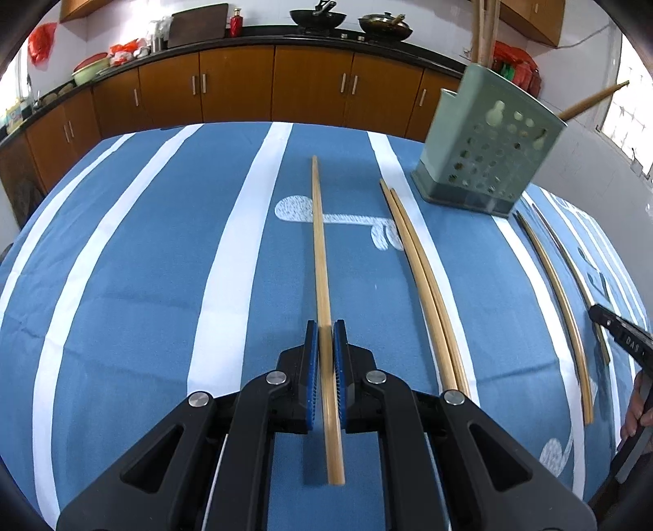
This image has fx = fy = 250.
Tell me which of the spot at (323, 181) and the spot at (411, 101) sits nearer to the lens.
Answer:
The spot at (323, 181).
Compute the depth of the spot at (368, 242) in camera coordinates. I need it in metres. No need to be exact.
Answer:
0.18 meters.
Estimate how far the spot at (368, 242) lies from the spot at (283, 92) in the physical scene. I need it in metres. No need to be exact.
Answer:
1.23 meters.
How far is the spot at (331, 174) from me, looking through this camera? I need it in metres. No need to be exact.
Answer:
0.23 meters.
I'd like the distance from the camera to the spot at (283, 92). I need it in metres. No need to be exact.
Answer:
1.04 meters.
Can you tell me which is farther away, the spot at (214, 190) or the spot at (181, 233)?
Answer:
The spot at (214, 190).
